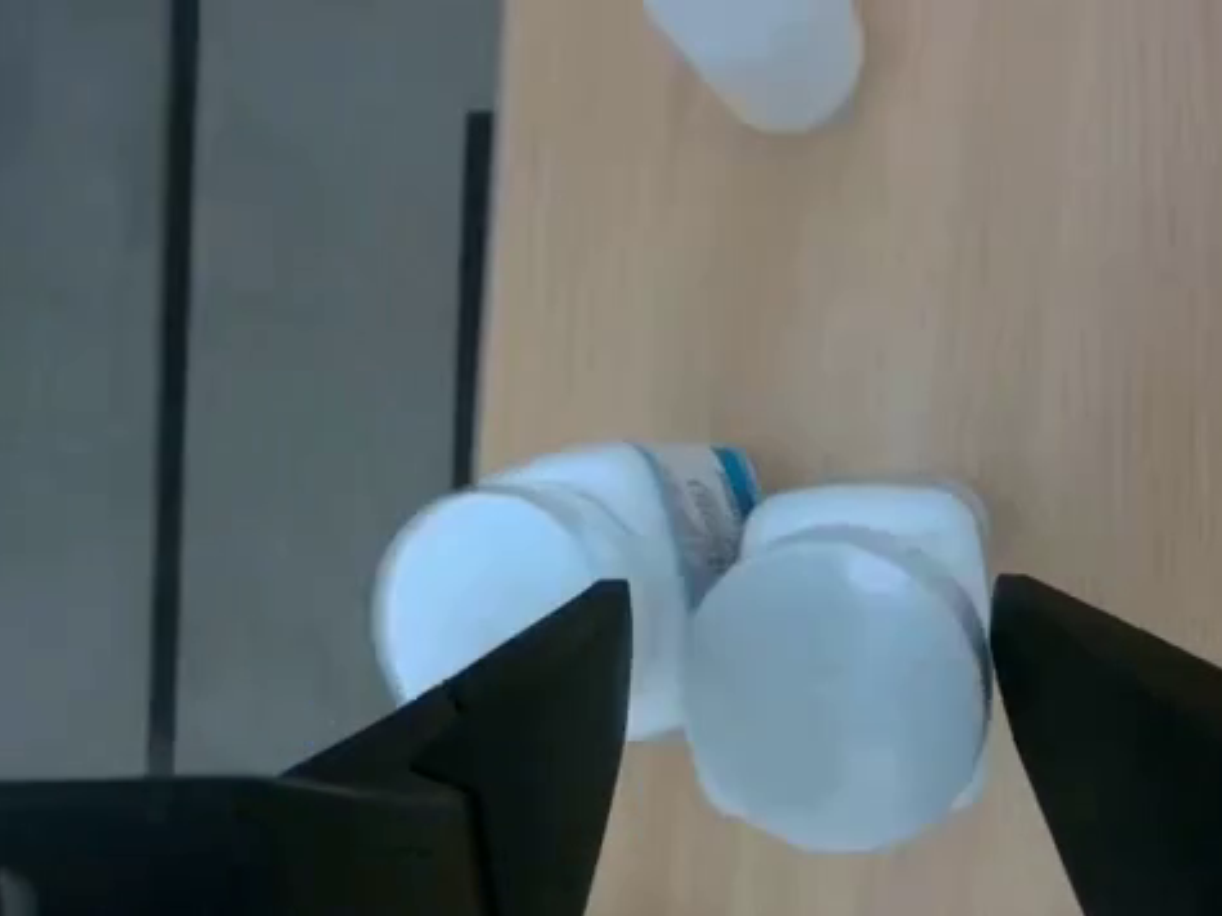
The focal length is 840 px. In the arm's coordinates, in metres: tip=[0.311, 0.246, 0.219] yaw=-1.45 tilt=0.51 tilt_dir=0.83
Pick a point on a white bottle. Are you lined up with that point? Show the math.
White bottle: pixel (834, 675)
Going straight down, the gripper lands at: (810, 617)
Offset right in the image ≈ 0.006 m
Offset up in the image ≈ -0.005 m
Image right, in the arm's axes = (cos(yaw), sin(yaw)) = (cos(-1.45), sin(-1.45)) = (0.121, -0.993)
Image up, in the arm's axes = (-sin(yaw), cos(yaw)) = (0.993, 0.121)
Move = offset right × image right + offset up × image up = 0.006 × (0.121, -0.993) + (-0.005) × (0.993, 0.121) = (-0.004, -0.007) m
New position = tip + move = (0.311, 0.246) + (-0.004, -0.007) = (0.307, 0.239) m
Length of the move = √((-0.004)² + (-0.007)²) = 0.008 m
Lined up (within 0.02 m)? 0.008 < 0.02, so yes
